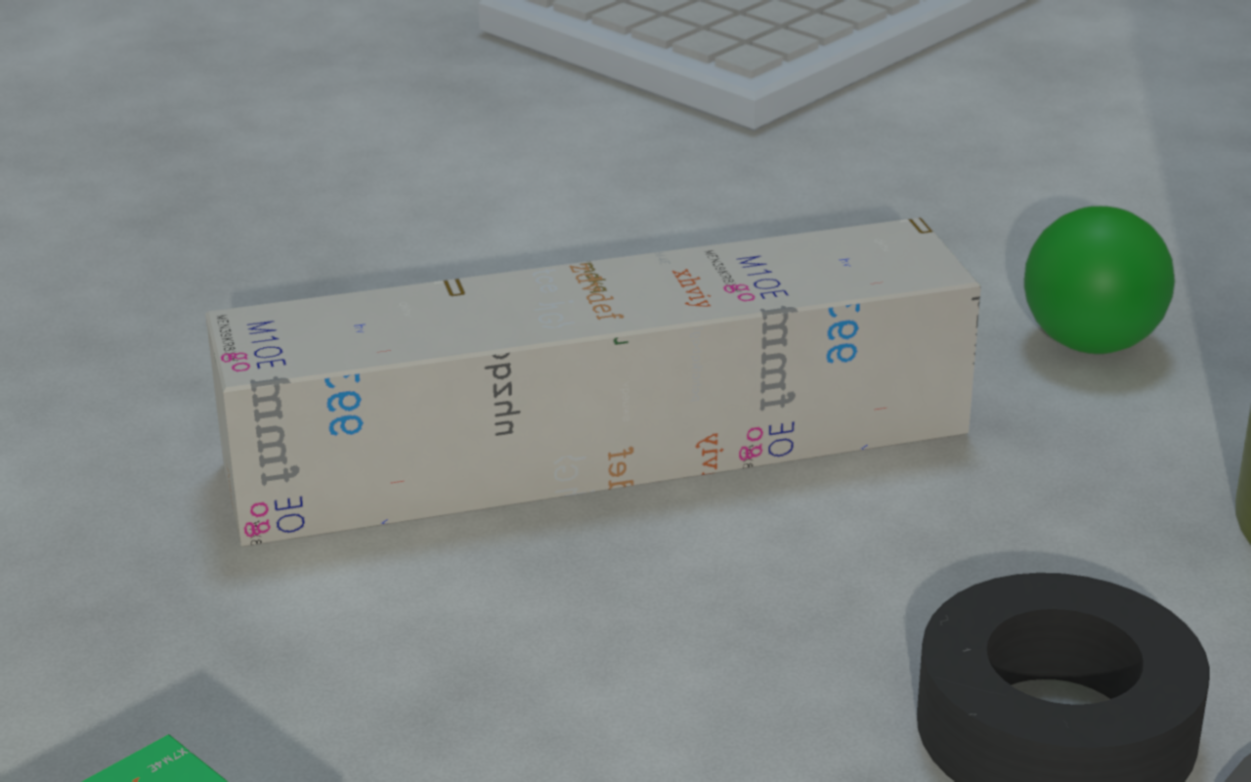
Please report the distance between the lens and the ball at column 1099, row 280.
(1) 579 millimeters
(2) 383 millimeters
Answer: (1) 579 millimeters
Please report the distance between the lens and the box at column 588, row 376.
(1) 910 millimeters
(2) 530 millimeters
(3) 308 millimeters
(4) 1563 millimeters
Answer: (2) 530 millimeters
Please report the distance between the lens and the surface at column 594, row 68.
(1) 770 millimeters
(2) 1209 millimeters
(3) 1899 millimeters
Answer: (1) 770 millimeters
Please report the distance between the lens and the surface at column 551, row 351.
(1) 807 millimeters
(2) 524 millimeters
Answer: (2) 524 millimeters
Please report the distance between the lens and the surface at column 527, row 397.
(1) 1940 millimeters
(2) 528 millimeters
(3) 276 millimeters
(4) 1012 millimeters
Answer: (2) 528 millimeters
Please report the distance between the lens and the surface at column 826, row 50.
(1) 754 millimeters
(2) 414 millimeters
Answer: (1) 754 millimeters
